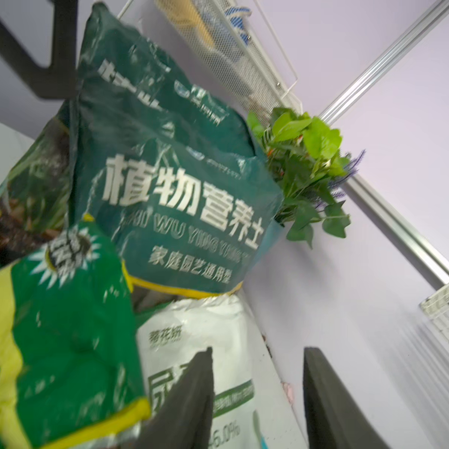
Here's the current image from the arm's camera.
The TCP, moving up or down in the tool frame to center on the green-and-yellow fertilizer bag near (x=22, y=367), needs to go 0.5 cm down.
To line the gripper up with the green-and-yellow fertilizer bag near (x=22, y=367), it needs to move 9.3 cm left.
